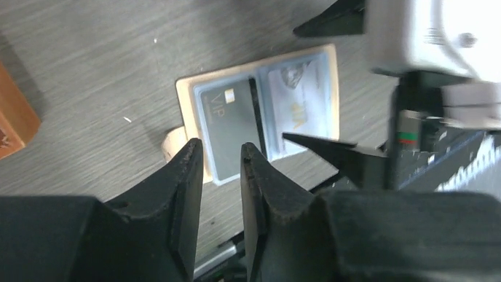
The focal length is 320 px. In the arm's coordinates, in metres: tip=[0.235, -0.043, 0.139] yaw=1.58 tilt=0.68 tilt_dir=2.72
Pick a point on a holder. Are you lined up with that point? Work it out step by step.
Holder: pixel (185, 91)
Where the gripper would land if lowered straight down: (173, 92)
Offset right in the picture ≈ 0.009 m
Offset up in the picture ≈ 0.000 m
Picture right, in the arm's axes = (cos(yaw), sin(yaw)) = (cos(1.58), sin(1.58)) = (-0.009, 1.000)
Picture up, in the arm's axes = (-sin(yaw), cos(yaw)) = (-1.000, -0.009)
Move = offset right × picture right + offset up × picture up = 0.009 × (-0.009, 1.000) + 0.000 × (-1.000, -0.009) = (0.000, 0.009) m
Goal = tip + move = (0.235, -0.043) + (0.000, 0.009) = (0.235, -0.034) m
Distance to move = √(0.000² + 0.009²) = 0.009 m
Lined up (within 0.02 m)? 0.009 < 0.02, so yes
